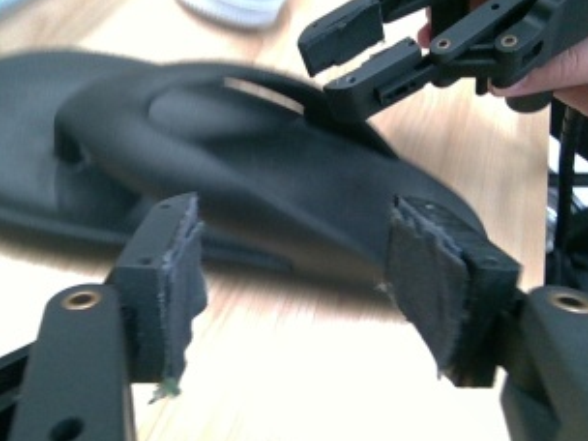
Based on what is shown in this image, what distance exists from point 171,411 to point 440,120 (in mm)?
278

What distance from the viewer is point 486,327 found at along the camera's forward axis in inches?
3.07

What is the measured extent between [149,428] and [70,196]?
100 millimetres

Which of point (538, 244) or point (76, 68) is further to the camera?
point (538, 244)

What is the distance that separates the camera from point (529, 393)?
70mm

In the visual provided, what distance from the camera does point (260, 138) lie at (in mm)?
206

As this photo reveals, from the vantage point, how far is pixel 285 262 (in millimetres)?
203

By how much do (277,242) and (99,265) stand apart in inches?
3.11

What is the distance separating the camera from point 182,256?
81 mm

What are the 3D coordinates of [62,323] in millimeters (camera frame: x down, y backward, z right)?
(16, -61, -36)

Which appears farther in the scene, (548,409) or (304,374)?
(304,374)

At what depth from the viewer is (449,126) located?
1.093ft

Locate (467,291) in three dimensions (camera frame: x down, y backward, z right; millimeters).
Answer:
(12, -76, 30)

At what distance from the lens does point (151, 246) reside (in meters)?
0.077

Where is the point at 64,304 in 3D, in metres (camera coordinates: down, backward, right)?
(0.014, -0.066, -0.038)

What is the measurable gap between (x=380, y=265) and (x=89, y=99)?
143 mm

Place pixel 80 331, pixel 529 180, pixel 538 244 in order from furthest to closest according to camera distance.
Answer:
pixel 529 180, pixel 538 244, pixel 80 331

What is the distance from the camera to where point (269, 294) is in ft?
0.675

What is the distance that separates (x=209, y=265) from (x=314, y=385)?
7.4cm

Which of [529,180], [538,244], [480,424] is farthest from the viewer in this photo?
[529,180]

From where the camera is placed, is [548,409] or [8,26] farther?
[8,26]

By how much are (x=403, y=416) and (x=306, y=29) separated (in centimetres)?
19.2

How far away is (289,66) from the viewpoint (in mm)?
289
